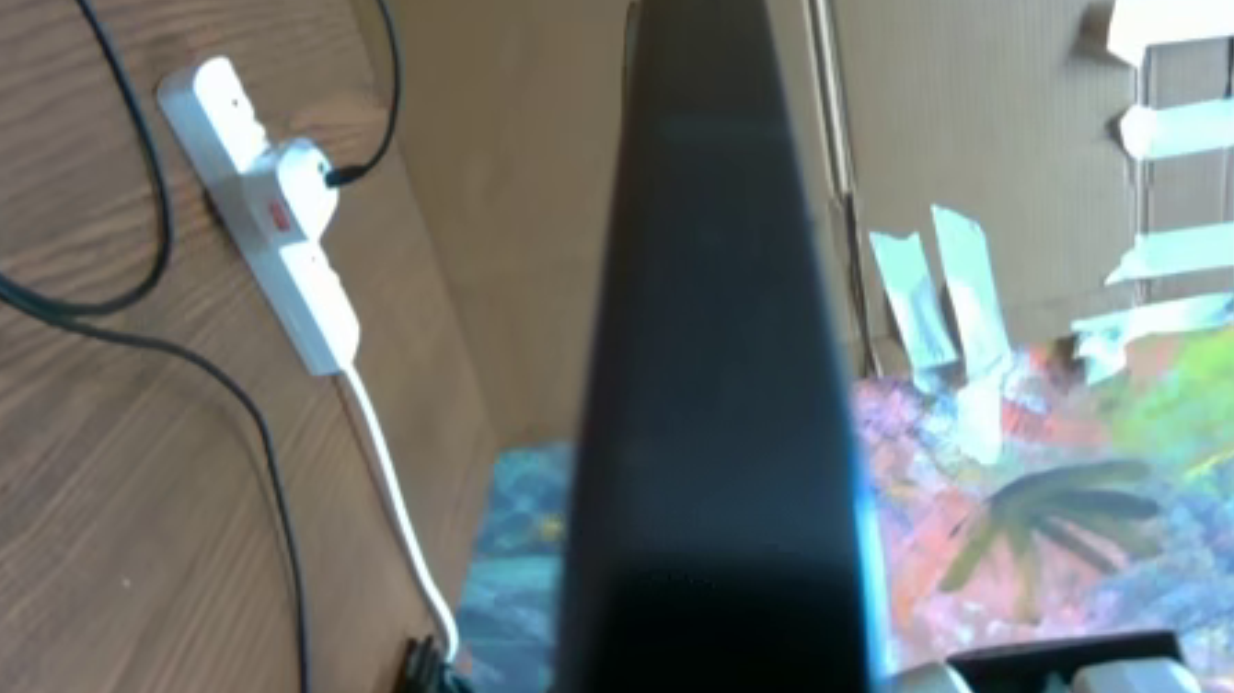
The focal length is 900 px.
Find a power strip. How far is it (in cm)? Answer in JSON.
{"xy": [274, 197], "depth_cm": 51.7}
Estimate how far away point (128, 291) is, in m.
0.431
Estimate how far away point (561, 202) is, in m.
0.954
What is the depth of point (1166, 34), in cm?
88.1
